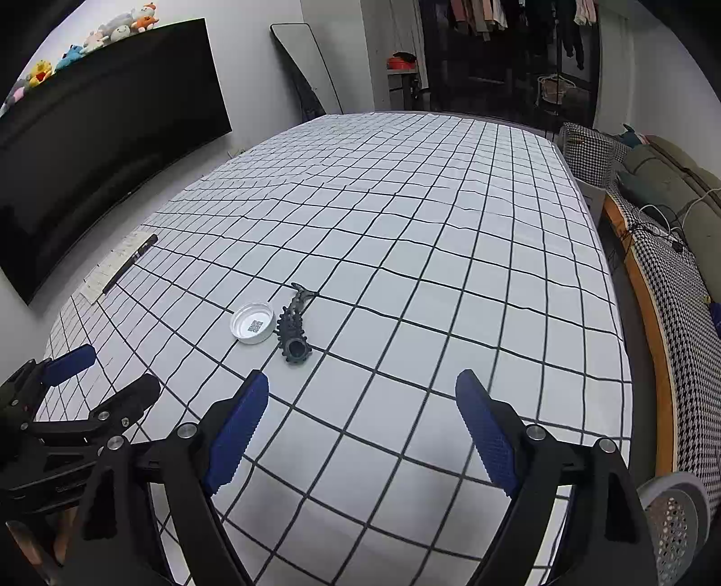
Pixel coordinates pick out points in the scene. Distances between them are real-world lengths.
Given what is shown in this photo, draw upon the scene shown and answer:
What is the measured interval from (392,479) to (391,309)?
0.129 metres

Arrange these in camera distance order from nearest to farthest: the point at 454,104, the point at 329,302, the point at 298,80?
the point at 329,302 → the point at 298,80 → the point at 454,104

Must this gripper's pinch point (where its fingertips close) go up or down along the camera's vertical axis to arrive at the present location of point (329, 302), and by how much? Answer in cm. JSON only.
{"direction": "up", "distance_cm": 4.1}

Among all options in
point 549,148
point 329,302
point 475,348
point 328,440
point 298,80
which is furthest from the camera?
point 298,80

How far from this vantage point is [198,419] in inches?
6.74

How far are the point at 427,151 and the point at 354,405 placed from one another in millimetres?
491

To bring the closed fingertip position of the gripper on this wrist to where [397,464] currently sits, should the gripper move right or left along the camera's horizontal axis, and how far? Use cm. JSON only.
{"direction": "right", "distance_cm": 2.0}

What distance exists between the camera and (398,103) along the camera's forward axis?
2282 mm

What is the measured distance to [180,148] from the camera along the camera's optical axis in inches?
39.88

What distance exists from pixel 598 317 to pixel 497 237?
137 mm

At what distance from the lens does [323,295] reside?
240 mm

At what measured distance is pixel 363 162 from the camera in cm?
44.4

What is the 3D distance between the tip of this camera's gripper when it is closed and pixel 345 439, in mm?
54

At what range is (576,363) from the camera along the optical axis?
0.163 meters

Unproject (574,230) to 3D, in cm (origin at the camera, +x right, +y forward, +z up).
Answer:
(27.3, 26.8, 9.9)

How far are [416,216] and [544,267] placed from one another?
15.5 centimetres

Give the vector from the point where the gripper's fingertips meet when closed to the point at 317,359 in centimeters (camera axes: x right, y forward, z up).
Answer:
(-3.3, 6.9, -0.1)

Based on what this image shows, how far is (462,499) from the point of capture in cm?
12.3

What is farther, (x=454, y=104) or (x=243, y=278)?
(x=454, y=104)

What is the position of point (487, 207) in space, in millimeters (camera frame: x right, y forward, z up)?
(159, 309, 127)

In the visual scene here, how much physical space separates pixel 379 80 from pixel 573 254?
7.788 ft

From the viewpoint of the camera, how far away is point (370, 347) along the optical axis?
0.200 meters

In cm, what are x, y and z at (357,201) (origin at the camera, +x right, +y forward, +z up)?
(-0.6, 34.5, 13.9)

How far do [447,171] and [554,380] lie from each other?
35.8 cm

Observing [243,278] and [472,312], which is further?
[243,278]

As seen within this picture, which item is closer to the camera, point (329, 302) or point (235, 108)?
point (329, 302)

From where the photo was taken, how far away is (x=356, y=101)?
181.3 centimetres
